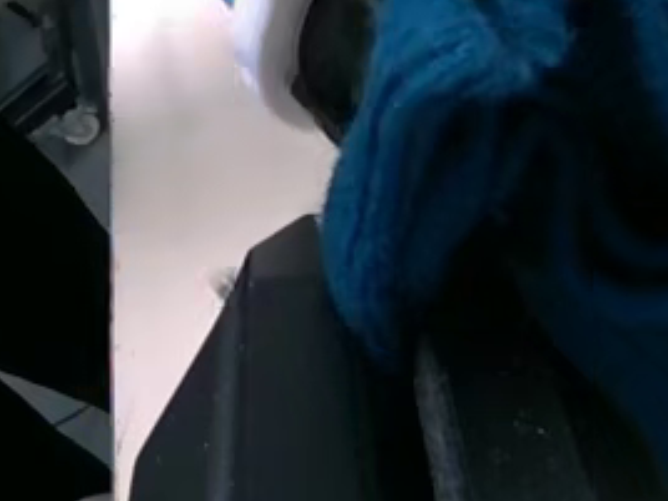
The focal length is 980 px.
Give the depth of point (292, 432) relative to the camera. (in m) About 0.063m
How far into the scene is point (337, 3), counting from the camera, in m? About 0.143m
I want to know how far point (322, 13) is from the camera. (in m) About 0.148m
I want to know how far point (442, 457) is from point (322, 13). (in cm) About 9.8cm
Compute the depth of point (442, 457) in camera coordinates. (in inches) About 2.5in
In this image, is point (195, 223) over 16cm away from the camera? Yes
